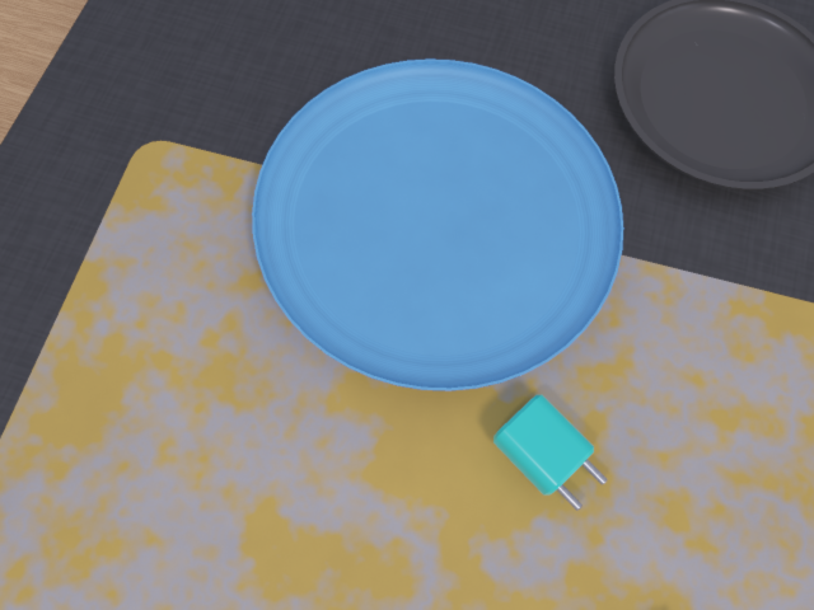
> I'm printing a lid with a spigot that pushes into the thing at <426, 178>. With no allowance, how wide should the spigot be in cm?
~21 cm
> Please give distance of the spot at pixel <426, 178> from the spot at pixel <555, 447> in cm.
~18 cm
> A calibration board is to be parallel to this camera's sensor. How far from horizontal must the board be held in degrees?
~21 degrees
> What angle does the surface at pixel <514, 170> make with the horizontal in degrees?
~0 degrees
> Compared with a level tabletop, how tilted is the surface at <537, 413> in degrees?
~1 degree
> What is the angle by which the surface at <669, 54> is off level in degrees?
~0 degrees
